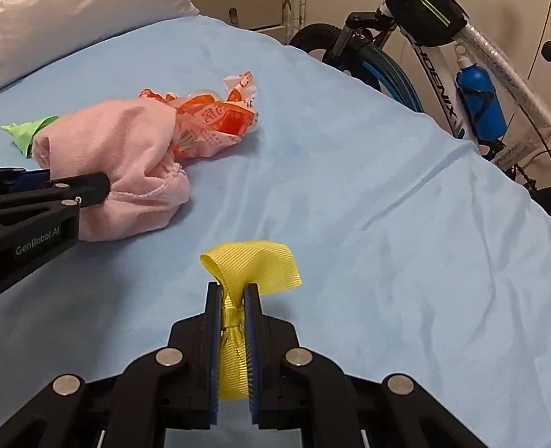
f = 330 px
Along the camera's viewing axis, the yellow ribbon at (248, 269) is 13 cm out.
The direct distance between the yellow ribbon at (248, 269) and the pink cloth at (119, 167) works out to 10 cm.
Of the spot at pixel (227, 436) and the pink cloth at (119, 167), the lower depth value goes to the spot at pixel (227, 436).
